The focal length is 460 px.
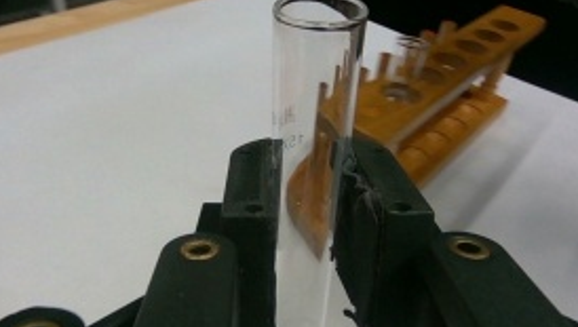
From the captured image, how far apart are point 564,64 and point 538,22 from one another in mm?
522

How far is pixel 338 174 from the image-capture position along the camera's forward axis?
0.261 feet

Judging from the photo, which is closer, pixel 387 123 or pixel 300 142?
pixel 300 142

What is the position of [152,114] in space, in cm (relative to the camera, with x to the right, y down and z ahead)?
(-10.4, -3.7, 34.2)

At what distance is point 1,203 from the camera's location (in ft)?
0.83

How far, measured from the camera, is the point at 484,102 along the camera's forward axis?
39.5cm

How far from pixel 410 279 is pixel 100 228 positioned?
0.22 metres

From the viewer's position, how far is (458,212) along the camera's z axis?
304 millimetres

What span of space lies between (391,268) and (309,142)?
2.3 cm

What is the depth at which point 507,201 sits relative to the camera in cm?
32.0

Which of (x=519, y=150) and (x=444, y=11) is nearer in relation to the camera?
(x=519, y=150)

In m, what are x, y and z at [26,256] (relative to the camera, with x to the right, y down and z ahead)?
(-0.137, 0.048, 0.230)

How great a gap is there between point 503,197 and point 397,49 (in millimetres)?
223

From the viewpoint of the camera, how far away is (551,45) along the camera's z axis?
0.80 meters

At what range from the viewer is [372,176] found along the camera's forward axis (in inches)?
3.18

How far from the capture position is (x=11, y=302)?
21.0 cm

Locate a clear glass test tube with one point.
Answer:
(309,163)

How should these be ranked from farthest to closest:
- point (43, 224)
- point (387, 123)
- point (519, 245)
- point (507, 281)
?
1. point (519, 245)
2. point (43, 224)
3. point (387, 123)
4. point (507, 281)
